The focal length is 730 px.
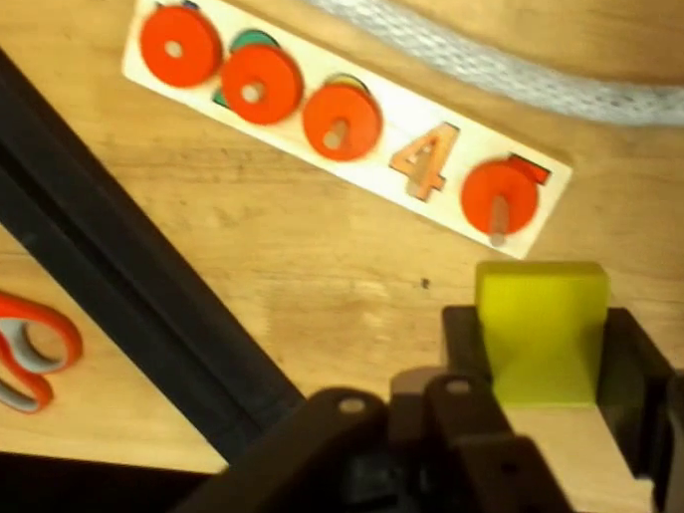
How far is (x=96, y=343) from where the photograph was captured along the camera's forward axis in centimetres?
45.6

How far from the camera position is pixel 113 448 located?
493 mm

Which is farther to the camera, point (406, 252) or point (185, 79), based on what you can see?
point (406, 252)

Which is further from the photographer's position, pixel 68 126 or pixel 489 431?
pixel 68 126

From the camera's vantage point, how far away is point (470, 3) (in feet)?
1.055

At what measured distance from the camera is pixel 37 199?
16.00 inches

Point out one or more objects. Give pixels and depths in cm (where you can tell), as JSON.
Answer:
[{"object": "white rope", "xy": [463, 62]}, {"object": "peg board", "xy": [409, 131], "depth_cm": 34.3}, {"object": "yellow square block", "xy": [545, 326], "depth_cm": 15.9}]

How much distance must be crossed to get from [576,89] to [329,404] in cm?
24.2

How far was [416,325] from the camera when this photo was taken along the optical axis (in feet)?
1.320

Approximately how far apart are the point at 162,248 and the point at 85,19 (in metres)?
0.122

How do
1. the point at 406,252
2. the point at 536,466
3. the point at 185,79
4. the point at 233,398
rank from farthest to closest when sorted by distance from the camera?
the point at 233,398
the point at 406,252
the point at 185,79
the point at 536,466

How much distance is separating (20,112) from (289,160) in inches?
5.38

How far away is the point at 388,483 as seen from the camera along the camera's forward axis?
0.387 ft

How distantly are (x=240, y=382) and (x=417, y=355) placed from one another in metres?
0.105

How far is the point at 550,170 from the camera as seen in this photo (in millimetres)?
335

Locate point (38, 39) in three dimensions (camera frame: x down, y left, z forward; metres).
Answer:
(-0.108, 0.149, 0.378)

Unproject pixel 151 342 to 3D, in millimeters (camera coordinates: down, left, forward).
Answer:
(49, 108, 428)

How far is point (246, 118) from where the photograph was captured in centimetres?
34.7
